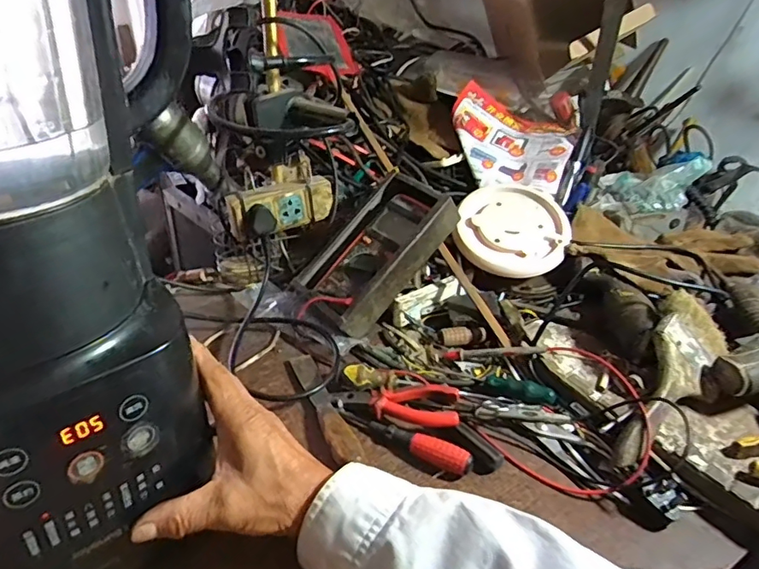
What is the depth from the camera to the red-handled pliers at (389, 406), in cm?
52.1
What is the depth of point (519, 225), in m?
0.720
